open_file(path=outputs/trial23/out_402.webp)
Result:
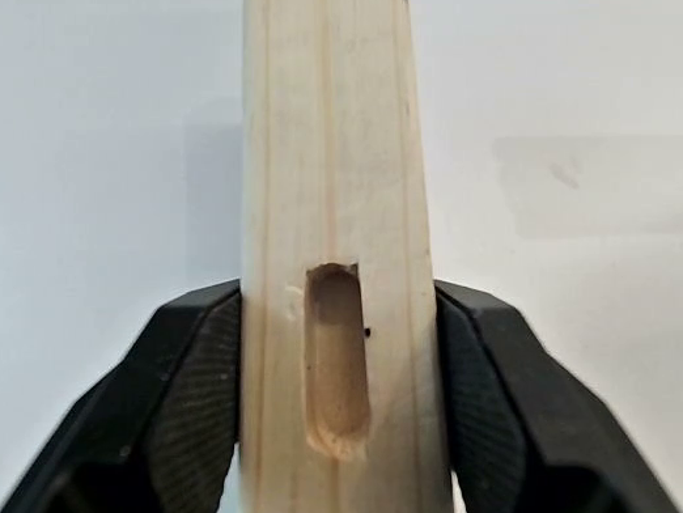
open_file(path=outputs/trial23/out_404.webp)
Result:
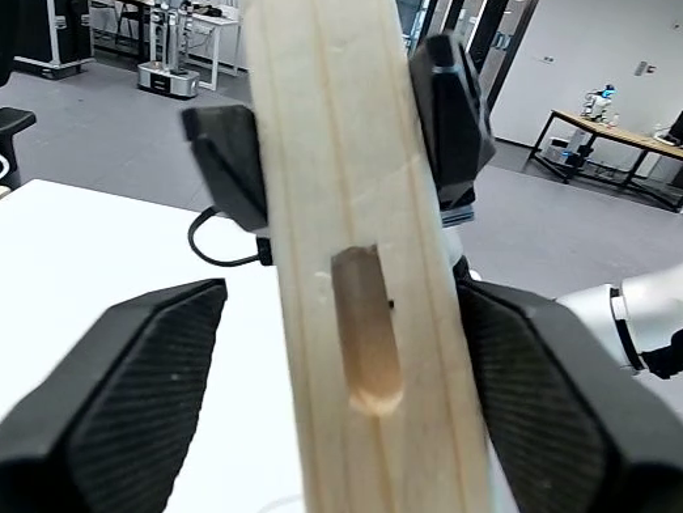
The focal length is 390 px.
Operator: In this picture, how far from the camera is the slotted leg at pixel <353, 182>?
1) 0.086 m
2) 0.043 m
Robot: 1
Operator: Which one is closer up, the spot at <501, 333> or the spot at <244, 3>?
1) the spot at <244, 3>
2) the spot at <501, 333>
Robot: 2
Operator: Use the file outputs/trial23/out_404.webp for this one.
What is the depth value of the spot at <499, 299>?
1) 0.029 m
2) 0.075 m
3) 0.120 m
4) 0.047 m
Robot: 2
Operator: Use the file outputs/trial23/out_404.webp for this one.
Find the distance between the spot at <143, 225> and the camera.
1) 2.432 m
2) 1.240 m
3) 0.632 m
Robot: 3
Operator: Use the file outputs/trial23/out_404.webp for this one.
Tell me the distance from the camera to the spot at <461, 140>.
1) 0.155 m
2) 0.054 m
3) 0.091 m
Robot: 3
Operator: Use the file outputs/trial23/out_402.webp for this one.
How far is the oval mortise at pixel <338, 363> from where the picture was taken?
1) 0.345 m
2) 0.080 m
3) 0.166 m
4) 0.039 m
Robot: 2
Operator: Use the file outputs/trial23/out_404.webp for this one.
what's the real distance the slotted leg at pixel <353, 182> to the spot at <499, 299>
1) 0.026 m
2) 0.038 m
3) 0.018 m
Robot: 2
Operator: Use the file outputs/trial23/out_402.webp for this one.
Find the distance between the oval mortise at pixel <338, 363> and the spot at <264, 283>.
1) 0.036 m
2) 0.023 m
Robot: 2
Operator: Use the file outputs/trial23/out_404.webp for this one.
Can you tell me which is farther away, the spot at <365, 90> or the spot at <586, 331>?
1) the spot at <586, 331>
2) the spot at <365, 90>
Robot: 2
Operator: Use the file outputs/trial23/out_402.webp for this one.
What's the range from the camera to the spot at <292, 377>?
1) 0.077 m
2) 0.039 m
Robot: 1
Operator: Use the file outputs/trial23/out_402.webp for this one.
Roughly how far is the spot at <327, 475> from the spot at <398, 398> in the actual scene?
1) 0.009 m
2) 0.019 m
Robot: 2
